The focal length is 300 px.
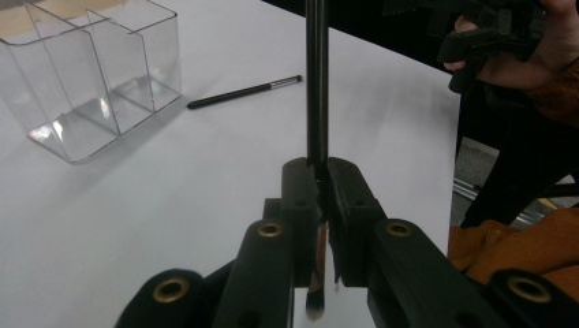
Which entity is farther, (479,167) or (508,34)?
(479,167)

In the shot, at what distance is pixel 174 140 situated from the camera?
272 millimetres

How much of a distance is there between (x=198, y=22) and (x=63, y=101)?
282 millimetres

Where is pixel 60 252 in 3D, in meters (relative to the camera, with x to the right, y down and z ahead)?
(-0.148, 0.057, 0.190)

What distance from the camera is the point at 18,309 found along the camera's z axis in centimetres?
16.6

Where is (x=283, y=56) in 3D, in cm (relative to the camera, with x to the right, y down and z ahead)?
(-0.9, -15.0, 41.1)

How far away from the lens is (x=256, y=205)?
244 millimetres

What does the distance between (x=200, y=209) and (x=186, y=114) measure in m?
0.114

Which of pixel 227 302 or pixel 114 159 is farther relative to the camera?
pixel 114 159

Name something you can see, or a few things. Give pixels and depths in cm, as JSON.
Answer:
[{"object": "brush", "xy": [316, 82], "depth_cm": 8.2}]

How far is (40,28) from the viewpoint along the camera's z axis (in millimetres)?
208

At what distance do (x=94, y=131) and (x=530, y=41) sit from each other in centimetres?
36.9

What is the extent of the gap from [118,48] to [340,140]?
217 millimetres

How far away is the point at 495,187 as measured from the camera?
457 mm

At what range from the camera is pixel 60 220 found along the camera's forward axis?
20.3cm

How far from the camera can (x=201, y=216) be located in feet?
0.745

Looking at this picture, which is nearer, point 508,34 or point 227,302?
point 227,302

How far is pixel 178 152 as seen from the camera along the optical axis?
0.263 m
